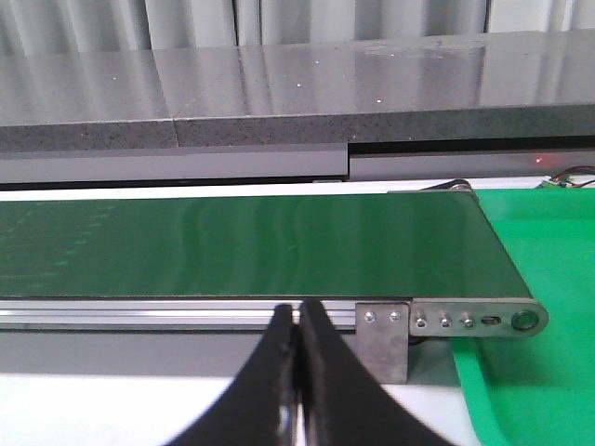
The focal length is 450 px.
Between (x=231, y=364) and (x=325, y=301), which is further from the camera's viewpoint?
(x=231, y=364)

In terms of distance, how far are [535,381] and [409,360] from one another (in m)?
0.081

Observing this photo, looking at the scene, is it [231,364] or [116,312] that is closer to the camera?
[116,312]

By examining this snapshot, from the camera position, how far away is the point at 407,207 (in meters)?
0.385

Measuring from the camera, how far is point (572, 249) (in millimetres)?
429

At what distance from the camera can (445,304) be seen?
278 millimetres

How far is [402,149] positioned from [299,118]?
13.8 cm

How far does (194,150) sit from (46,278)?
0.297 meters

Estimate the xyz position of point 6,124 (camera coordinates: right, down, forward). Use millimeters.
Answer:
(-381, -116, 594)

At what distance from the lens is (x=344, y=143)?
57.2cm

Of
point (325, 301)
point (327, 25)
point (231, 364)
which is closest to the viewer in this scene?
point (325, 301)

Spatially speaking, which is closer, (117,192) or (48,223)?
(48,223)

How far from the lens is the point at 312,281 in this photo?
306 mm

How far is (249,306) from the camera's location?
297 mm

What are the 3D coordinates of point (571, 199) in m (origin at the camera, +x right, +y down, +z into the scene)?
(0.273, -0.014, 0.465)

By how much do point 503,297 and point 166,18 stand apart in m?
1.067

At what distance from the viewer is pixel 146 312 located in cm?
30.8

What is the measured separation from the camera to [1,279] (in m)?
0.332

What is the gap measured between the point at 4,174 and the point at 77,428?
0.472m

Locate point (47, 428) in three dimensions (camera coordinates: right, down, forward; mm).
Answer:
(-167, 142, 302)

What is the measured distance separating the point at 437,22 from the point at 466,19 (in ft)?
0.202

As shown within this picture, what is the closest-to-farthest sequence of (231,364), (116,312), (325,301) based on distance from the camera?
(325,301) → (116,312) → (231,364)

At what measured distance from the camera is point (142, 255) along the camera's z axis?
35.0cm
